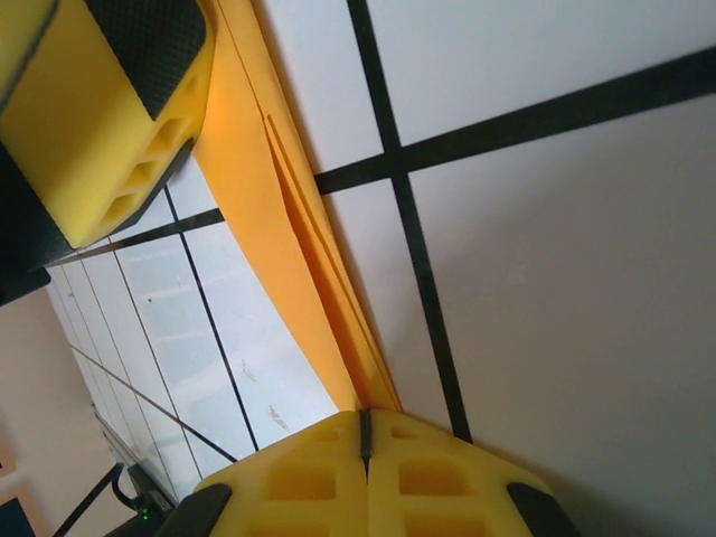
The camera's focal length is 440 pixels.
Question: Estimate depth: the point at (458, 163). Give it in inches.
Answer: approximately 2.4 inches

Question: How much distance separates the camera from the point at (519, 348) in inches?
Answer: approximately 2.5 inches

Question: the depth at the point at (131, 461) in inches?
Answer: approximately 18.9 inches

